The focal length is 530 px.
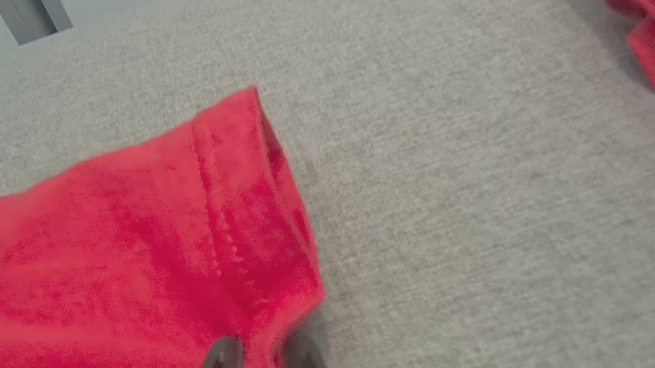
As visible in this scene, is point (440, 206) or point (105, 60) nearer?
point (440, 206)

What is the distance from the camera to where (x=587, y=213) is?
11.7 centimetres

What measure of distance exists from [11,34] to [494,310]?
2.096 feet

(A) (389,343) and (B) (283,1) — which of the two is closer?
(A) (389,343)

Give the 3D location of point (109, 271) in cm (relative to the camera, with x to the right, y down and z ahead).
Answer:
(-4.5, 1.7, 10.4)

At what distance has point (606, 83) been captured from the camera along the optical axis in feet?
0.49

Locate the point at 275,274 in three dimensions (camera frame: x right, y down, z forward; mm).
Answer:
(-10, 17, 99)

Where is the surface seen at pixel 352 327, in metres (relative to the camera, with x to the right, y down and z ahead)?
(0.005, 0.027, 0.101)

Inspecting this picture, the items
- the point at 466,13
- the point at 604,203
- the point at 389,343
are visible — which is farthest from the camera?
the point at 466,13

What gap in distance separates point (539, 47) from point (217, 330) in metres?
0.12

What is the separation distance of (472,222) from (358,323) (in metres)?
0.04

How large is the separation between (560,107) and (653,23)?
31 mm

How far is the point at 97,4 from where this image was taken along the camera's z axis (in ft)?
1.93

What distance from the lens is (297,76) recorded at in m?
0.18

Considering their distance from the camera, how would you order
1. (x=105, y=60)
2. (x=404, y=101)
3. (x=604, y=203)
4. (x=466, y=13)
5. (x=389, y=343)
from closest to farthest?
(x=389, y=343) < (x=604, y=203) < (x=404, y=101) < (x=466, y=13) < (x=105, y=60)

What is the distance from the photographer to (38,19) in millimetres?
588

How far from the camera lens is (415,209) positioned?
0.12m

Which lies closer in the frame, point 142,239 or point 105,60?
point 142,239

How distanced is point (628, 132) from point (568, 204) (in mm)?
28

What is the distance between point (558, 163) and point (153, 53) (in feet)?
0.51

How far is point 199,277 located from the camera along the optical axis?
0.322 feet

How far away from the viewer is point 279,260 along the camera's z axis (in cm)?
9.9

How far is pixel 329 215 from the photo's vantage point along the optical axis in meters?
0.12
